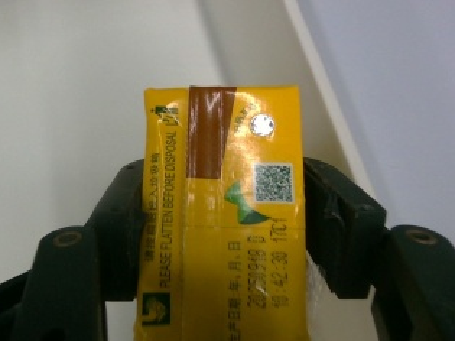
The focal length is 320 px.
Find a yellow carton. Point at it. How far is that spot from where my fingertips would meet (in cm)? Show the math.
Where the fingertips would meet: pixel (232, 191), depth ~ 11.2 cm
Yellow carton: pixel (221, 288), depth ~ 7.0 cm
Ahead = object depth - fingertip depth = 7.0 - 11.2 = -4.2 cm
Right of the fingertips ~ -0.6 cm
Down from the fingertips ~ 1.9 cm
Total distance = sqrt(ahead**2 + right**2 + down**2) = sqrt((-4.2)**2 + (-0.6)**2 + 1.9**2) = 4.6 cm
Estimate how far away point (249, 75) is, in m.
0.179
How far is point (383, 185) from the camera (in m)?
0.184
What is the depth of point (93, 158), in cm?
18.6
